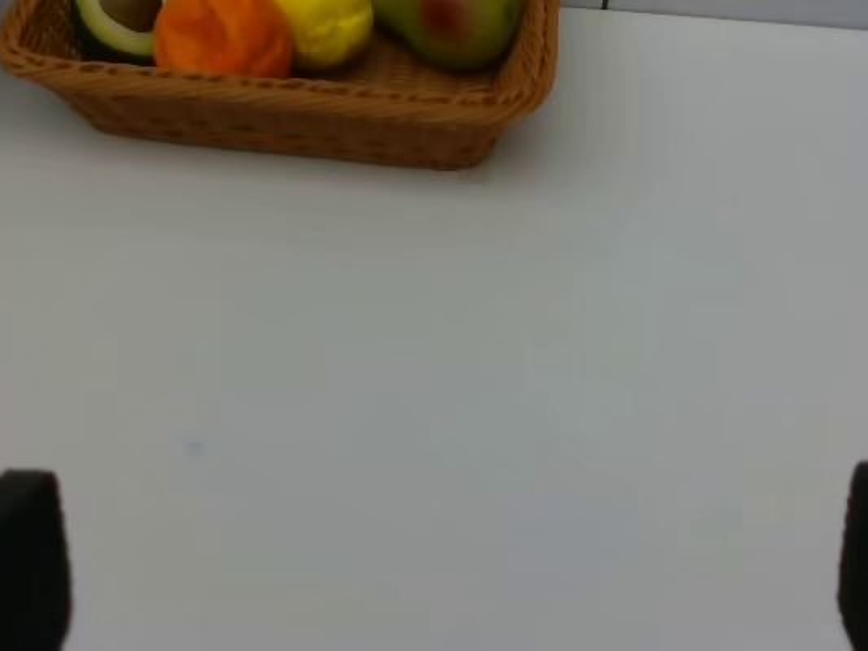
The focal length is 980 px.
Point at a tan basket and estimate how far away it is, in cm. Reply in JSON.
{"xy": [285, 117], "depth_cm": 49.8}
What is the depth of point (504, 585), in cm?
36.6
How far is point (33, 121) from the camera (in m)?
0.56
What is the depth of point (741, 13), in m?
0.64
